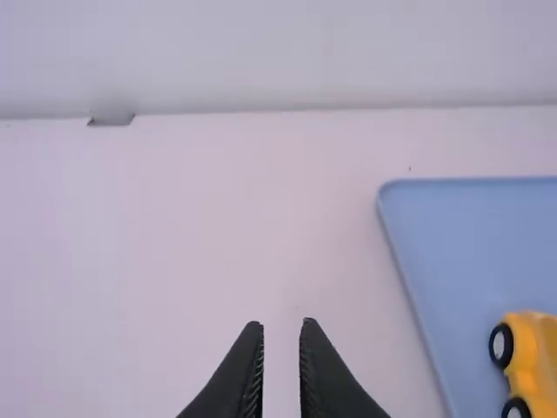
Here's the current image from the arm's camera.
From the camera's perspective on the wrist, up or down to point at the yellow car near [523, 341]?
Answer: Down.
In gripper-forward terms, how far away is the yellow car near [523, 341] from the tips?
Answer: 8.5cm.
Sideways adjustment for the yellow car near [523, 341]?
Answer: 15.1cm right.
